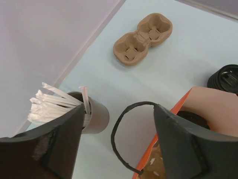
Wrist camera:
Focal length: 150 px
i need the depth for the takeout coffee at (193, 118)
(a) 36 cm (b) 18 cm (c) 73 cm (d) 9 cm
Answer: a
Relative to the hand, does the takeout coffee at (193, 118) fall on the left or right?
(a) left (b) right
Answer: b
